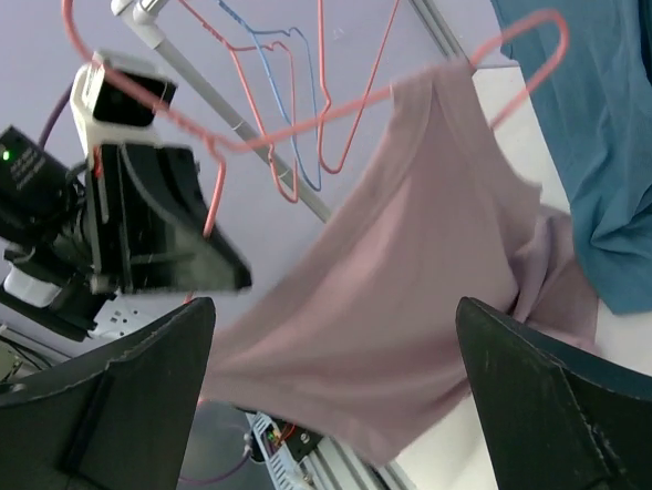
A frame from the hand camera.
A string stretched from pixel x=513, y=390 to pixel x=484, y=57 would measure 96.9 centimeters.
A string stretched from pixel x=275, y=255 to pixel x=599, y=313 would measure 65.5 centimeters.
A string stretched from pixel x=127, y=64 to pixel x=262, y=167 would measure 60.4 centimeters.
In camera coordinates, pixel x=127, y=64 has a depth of 29.0 centimeters.
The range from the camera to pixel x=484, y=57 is 91.4 centimeters.
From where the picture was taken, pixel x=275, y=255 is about 96.9 centimeters away.
